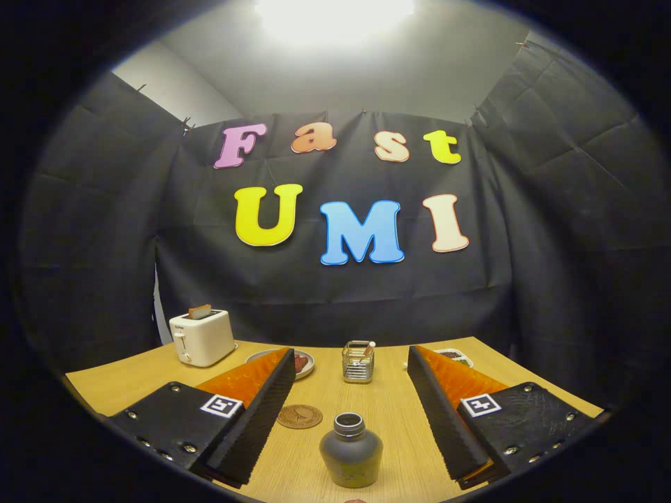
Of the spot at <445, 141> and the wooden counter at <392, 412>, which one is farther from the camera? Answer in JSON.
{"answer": "spot at <445, 141>"}
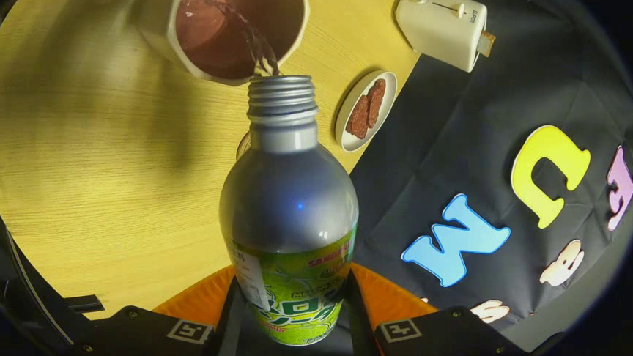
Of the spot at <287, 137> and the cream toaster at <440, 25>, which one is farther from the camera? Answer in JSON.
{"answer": "cream toaster at <440, 25>"}
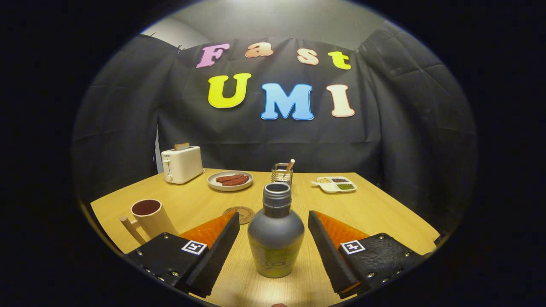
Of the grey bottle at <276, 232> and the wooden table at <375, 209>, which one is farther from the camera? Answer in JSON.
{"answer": "wooden table"}
